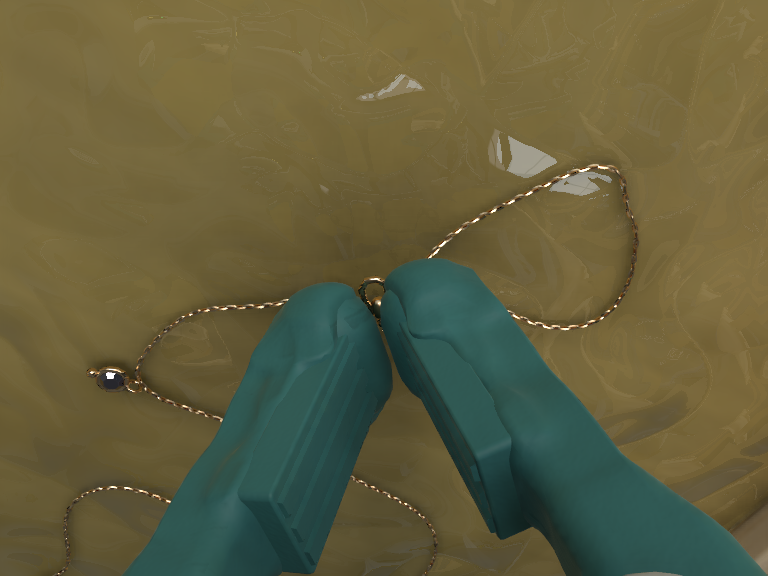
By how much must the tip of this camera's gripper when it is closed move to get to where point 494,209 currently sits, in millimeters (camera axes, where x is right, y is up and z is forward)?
(19, 19, 4)

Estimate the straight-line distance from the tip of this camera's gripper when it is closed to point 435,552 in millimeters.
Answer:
85

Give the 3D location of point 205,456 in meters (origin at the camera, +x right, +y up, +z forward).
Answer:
(-0.024, -0.022, 0.098)

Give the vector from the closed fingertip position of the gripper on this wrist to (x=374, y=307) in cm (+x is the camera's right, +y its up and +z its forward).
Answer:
(-0.2, 0.3, -0.5)

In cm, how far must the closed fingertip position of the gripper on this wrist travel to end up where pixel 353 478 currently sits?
5.6

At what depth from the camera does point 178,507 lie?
3.58 inches

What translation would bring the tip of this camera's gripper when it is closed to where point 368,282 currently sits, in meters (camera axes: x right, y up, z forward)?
(-0.003, 0.007, -0.007)

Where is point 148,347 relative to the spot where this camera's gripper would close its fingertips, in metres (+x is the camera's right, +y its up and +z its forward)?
(-0.045, -0.006, 0.017)

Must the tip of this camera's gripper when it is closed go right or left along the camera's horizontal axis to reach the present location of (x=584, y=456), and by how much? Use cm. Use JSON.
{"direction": "right", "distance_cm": 2.1}

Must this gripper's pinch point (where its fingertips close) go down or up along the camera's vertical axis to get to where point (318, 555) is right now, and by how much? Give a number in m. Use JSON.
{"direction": "down", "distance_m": 0.029}

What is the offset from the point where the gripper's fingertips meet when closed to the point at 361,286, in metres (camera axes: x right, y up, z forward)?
(-0.004, 0.006, -0.006)

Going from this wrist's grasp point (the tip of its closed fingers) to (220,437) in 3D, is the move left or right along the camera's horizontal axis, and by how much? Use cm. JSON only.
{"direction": "left", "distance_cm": 2.3}

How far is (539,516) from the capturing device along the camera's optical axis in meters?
0.085

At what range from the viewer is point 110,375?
0.142m

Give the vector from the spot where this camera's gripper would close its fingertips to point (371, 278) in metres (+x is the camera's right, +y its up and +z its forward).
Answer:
(-0.002, 0.007, -0.007)

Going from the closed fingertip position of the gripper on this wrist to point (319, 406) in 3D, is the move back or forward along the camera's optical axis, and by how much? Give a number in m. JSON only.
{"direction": "back", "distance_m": 0.023}

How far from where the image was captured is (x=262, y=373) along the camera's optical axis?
10.7 cm
